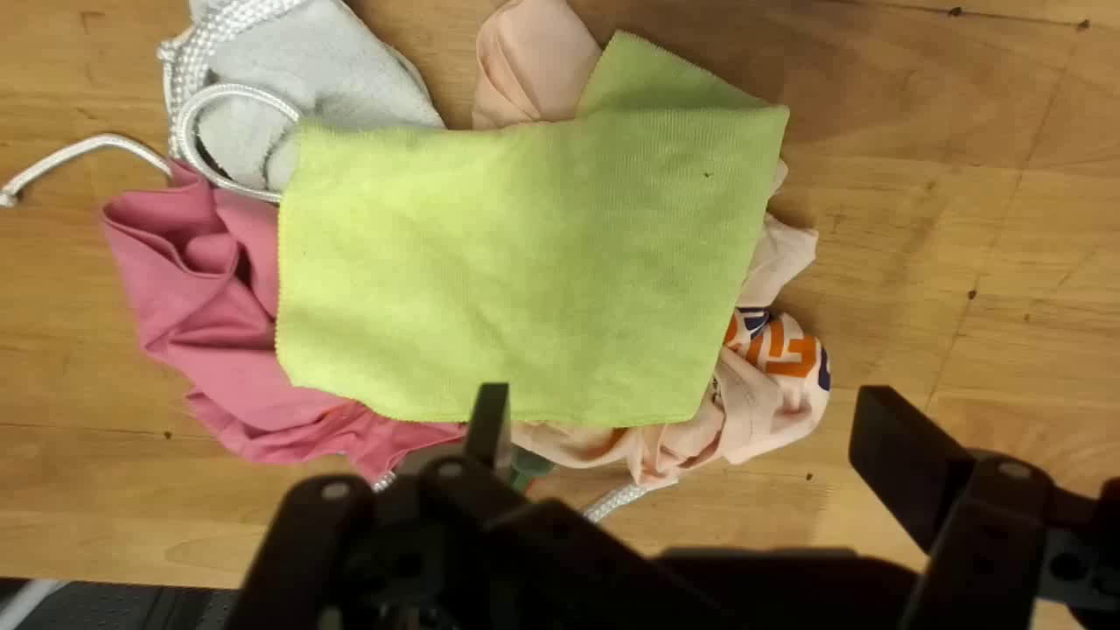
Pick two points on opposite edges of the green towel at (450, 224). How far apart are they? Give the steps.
Physical size ≈ 23.3 cm
Opposite edges: (280, 220), (759, 233)
Size in pixels = √((759 − 280)² + (233 − 220)²) = 479 px
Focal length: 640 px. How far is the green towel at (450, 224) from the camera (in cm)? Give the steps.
Distance from the camera = focal length × physical size / size in pixels = 640 × 23.3 / 479 = 31.1 cm
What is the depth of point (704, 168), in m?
0.309
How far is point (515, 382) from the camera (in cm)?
32.8
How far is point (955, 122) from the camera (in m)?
0.355
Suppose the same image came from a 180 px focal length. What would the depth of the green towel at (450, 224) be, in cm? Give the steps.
Distance from the camera = focal length × physical size / size in pixels = 180 × 23.3 / 479 = 8.8 cm
